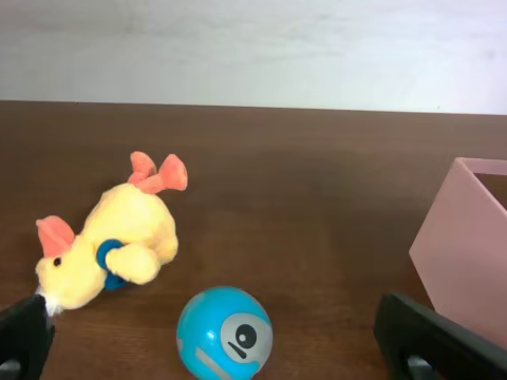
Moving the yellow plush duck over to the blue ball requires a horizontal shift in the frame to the right.
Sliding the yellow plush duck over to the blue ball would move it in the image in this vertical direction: down.
